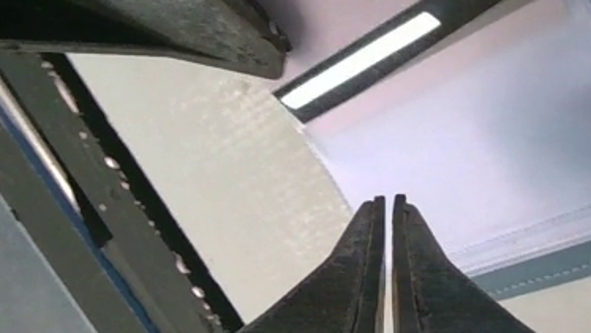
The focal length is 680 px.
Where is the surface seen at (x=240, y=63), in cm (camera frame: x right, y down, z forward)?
(-1.3, -2.6, 17.5)

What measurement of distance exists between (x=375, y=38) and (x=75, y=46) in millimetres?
73

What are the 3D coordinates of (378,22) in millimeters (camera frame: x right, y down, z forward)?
(20, -34, 157)

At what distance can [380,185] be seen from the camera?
0.622 ft

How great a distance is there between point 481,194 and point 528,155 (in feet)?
0.061

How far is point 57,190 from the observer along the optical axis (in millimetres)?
350

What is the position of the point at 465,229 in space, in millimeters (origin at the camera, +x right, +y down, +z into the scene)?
(46, 17, 179)

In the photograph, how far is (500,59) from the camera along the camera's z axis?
146 millimetres

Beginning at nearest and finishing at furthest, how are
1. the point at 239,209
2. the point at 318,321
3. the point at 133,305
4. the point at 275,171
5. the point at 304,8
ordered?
the point at 318,321
the point at 304,8
the point at 275,171
the point at 239,209
the point at 133,305

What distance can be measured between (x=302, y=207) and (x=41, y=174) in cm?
16.8

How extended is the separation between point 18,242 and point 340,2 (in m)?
0.313

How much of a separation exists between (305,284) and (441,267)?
2.1 cm

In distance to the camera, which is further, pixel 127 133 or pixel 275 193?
pixel 127 133

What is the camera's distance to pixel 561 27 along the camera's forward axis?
135 mm

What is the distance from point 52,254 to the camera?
1.269 feet

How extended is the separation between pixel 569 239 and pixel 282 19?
91mm

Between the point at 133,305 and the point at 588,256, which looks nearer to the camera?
the point at 588,256

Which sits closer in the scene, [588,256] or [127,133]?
[588,256]

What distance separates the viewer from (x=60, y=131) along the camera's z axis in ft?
1.053

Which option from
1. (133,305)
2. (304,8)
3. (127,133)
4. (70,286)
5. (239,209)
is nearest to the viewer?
(304,8)

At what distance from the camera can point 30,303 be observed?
1.483 ft

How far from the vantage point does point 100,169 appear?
31.5 centimetres

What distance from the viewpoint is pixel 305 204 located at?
0.235 metres
